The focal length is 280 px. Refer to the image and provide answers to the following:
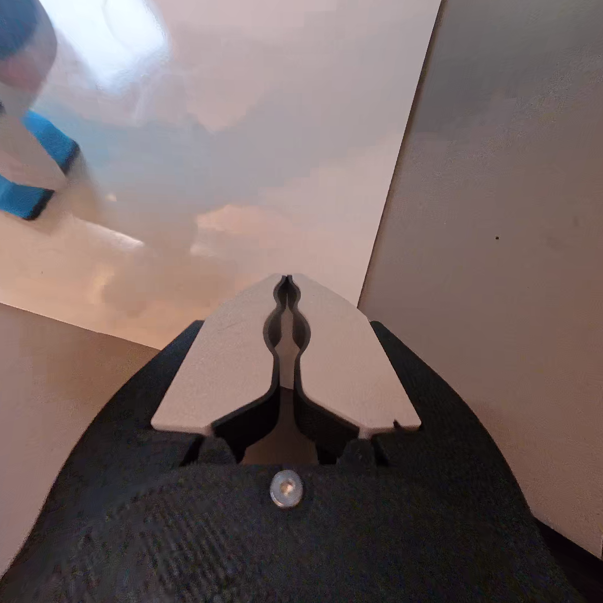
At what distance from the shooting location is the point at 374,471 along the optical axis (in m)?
0.054

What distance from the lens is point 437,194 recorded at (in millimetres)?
159

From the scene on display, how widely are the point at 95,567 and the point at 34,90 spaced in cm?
14.9

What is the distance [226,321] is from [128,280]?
82 millimetres

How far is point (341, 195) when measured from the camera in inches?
6.09

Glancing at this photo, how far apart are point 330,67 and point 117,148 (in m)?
0.128

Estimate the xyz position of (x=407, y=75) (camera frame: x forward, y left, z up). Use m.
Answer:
(0.163, -0.060, 0.131)

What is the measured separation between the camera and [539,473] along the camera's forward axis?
5.95 inches

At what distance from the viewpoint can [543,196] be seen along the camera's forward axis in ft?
0.537

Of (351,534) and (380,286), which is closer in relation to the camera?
(351,534)

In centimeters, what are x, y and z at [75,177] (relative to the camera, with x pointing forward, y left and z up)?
(14.4, 12.2, 6.7)

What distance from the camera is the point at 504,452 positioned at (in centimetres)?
15.1

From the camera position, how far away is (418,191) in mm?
158

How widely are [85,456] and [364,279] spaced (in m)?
0.131

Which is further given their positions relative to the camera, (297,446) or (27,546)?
(297,446)

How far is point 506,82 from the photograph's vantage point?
0.549 feet

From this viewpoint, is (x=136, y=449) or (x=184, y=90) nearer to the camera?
(x=136, y=449)

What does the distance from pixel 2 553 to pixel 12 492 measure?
0.089 feet

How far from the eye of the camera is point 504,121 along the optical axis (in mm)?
165

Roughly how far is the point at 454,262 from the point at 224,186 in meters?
0.132

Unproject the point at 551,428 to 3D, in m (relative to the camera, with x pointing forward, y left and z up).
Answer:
(0.154, -0.128, -0.065)
